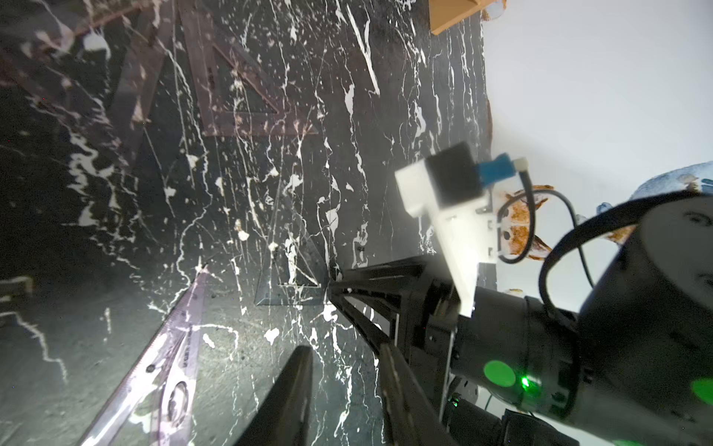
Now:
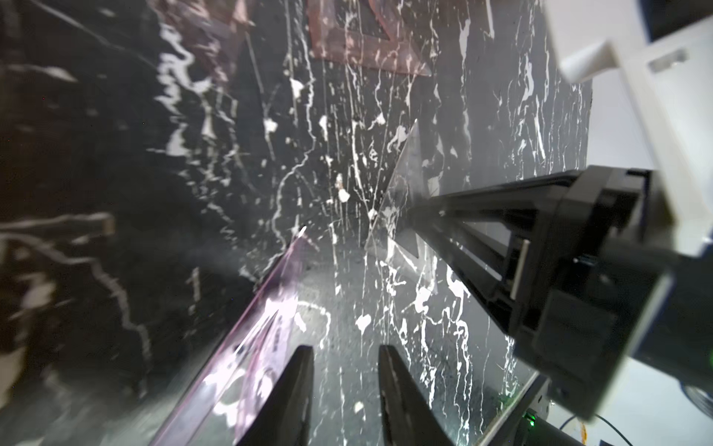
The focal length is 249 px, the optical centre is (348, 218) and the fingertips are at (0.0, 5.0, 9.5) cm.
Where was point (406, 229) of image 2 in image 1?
[307, 254]
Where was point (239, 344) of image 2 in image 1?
[151, 364]
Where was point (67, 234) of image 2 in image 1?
out of view
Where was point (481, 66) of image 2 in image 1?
[369, 117]
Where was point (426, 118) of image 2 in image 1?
[318, 165]
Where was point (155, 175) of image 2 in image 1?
[68, 242]
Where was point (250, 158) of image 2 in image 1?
[153, 219]
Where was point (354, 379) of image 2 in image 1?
[266, 383]
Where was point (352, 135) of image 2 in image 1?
[247, 188]
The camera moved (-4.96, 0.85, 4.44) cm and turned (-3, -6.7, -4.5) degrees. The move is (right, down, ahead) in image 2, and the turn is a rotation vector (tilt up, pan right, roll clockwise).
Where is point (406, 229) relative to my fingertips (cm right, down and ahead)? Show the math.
Same point in image 1: (307, 254)
Lens distortion: small
With the camera's turn undone = (307, 254) rotated by (3, 6.7, 4.5) degrees = (334, 238)
Shift in x = 334 - 406 = -72 px
Pixels from centre = 334 - 348 = -14 px
Depth = (focal length * move right - pixels from centre * move ahead) / shift = (249 * (-4.96) - (-14) * 4.44) / (-72) = (-1235.04 - (-62.16)) / (-72) = -1172.88 / (-72) = 16.3 cm
Right of the camera = (x - centre x) * depth / focal length = (406 - 348) * 16.3 / 249 = 3.8 cm
Down from the camera = (y - centre y) * depth / focal length = (229 - 218) * 16.3 / 249 = 0.7 cm
Offset = (right, down, depth) - fingertips = (3.8, 0.7, 16.3) - (0.0, 5.0, 9.5) = (3.8, -4.3, 6.8) cm
If I closed now, would that point be between the fingertips? no
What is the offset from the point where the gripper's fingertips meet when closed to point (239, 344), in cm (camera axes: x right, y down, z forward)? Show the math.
Same point in image 1: (151, 364)
Lens distortion: small
With the camera's turn undone = (151, 364) rotated by (3, 6.7, 4.5) degrees = (190, 323)
Shift in x = 190 - 239 = -49 px
Pixels from centre = 190 - 348 = -158 px
Depth = (focal length * move right - pixels from centre * move ahead) / shift = (249 * (-4.96) - (-158) * 4.44) / (-49) = (-1235.04 - (-701.52)) / (-49) = -533.52 / (-49) = 10.9 cm
Right of the camera ≈ -4.8 cm
Down from the camera ≈ 5.2 cm
Offset = (right, down, depth) - fingertips = (-4.8, 5.2, 10.9) - (0.0, 5.0, 9.5) = (-4.8, 0.2, 1.4) cm
If I closed now, would that point be between the fingertips? maybe
